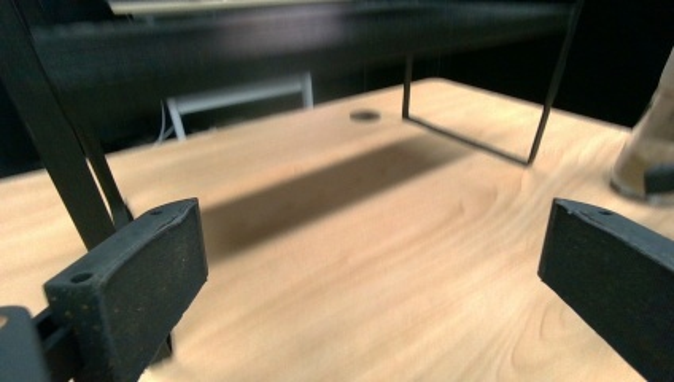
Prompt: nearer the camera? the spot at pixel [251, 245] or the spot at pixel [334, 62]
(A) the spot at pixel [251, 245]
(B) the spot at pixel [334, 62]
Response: B

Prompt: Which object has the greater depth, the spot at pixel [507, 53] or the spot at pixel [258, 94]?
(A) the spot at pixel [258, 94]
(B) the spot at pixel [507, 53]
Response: A

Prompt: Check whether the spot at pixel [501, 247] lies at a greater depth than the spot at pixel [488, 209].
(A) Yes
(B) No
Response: B

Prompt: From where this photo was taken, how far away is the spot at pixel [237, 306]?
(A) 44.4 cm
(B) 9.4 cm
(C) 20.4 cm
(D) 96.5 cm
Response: C

